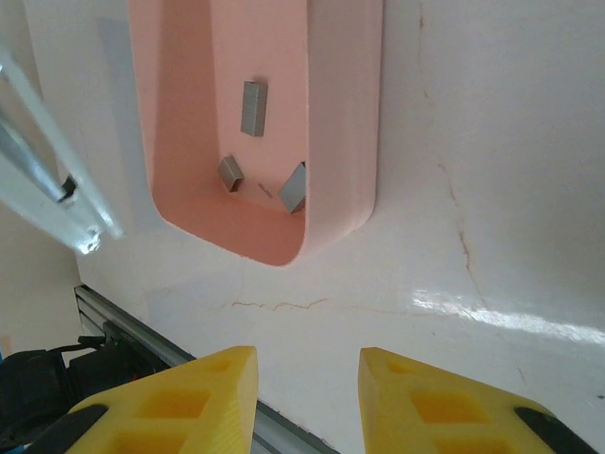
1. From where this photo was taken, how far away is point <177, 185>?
0.218 m
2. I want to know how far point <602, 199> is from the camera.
0.098 m
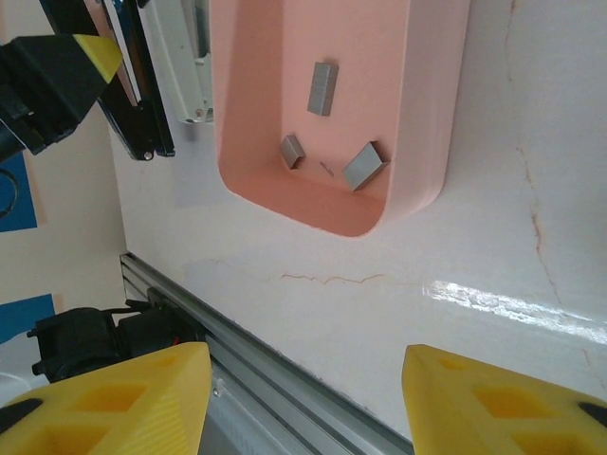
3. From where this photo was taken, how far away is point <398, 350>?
0.189 m
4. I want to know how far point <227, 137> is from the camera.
0.216 m
